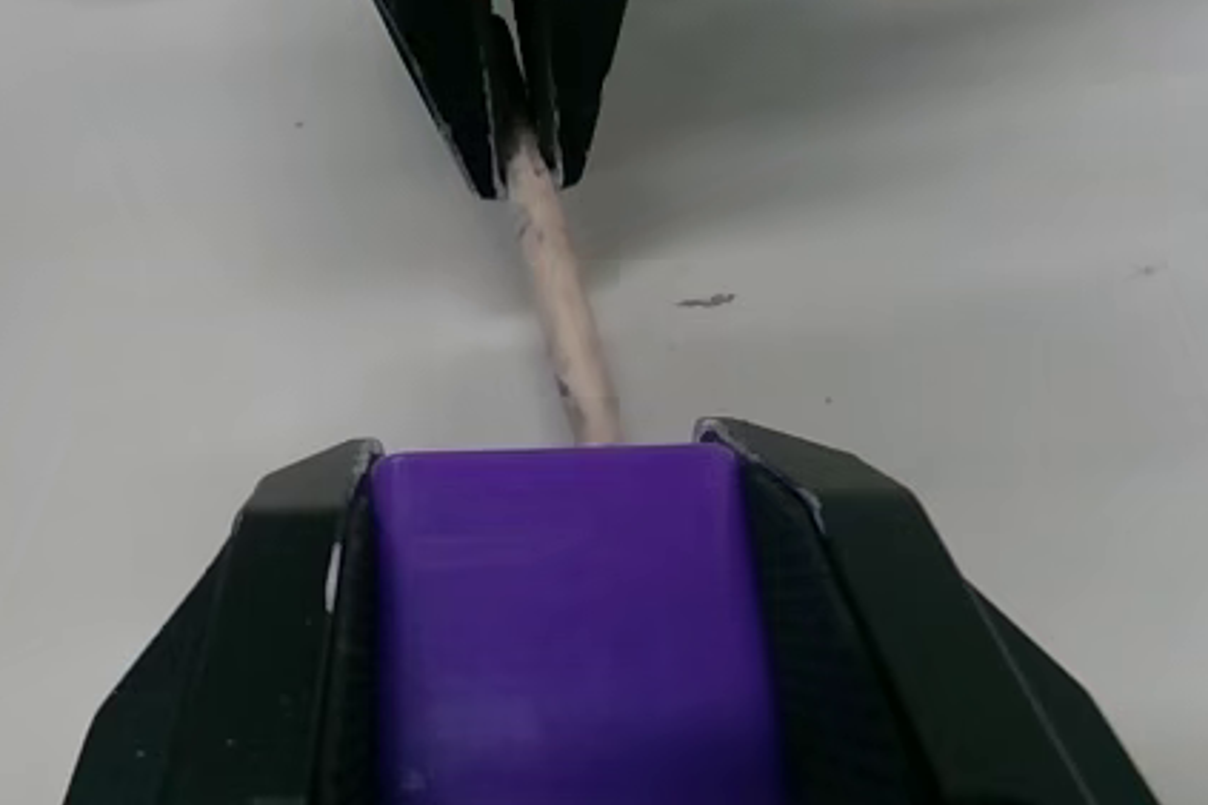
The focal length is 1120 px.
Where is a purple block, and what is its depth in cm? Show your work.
Location: (572, 646)
Endpoints: (382, 666), (764, 655)
Apparent span = sqrt((764 - 382)**2 + (666 - 655)**2) = 382 px
True span ~ 2.6 cm
Depth = focal length * true span / apparent span = 1120 * 2.6 / 382 = 7.6 cm
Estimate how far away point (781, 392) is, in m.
0.113
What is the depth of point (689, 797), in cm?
7.2
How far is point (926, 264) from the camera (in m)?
0.119
